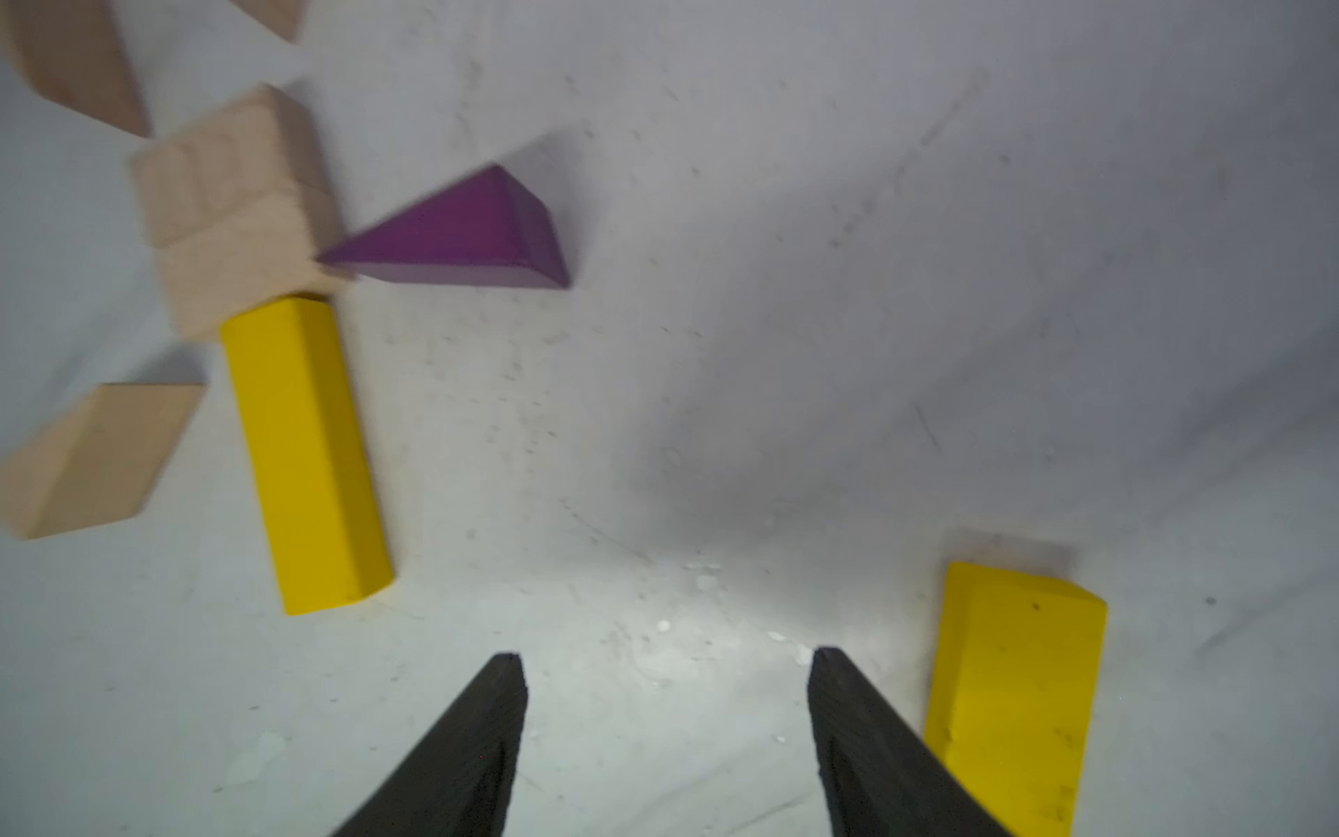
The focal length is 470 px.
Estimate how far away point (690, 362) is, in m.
0.139
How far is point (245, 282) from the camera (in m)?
0.152
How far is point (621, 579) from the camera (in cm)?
14.5
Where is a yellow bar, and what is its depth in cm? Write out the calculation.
Pixel: (281, 344)
Opposite edges: (271, 302), (342, 604)
Apparent size = √((342 − 271)² + (604 − 302)²) = 310 px
Physical size ≈ 9.2 cm
Depth = focal length × physical size / apparent size = 470 × 9.2 / 310 = 13.9 cm
